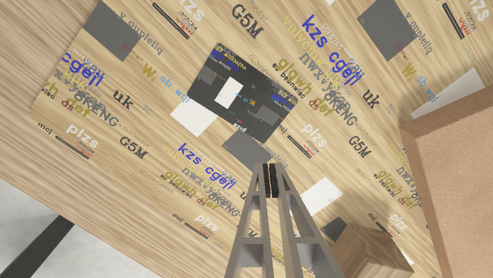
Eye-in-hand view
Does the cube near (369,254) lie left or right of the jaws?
right
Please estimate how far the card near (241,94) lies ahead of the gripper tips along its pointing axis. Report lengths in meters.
0.112
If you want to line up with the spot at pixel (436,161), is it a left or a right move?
right
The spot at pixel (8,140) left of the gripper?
Yes
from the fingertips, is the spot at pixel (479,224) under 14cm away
No
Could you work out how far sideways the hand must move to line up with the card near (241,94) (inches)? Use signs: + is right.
-0.6
